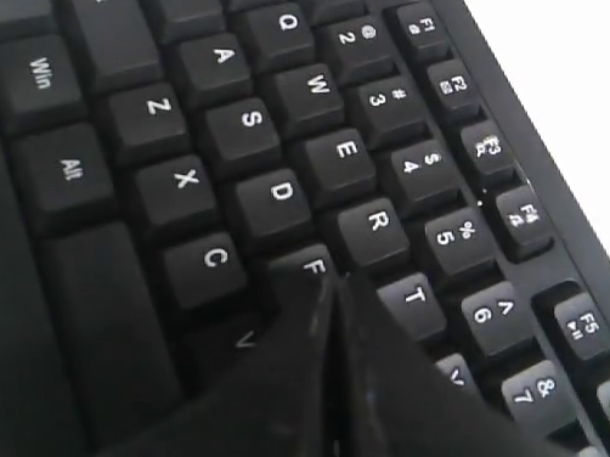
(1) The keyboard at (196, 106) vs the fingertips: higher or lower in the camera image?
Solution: higher
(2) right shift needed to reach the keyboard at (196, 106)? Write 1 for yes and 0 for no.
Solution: 0
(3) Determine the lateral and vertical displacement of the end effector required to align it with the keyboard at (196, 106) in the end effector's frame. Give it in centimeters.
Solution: left by 3.2, up by 4.1
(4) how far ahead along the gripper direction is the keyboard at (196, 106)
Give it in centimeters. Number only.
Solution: 3.9
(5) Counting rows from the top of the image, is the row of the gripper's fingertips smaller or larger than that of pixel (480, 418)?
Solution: smaller
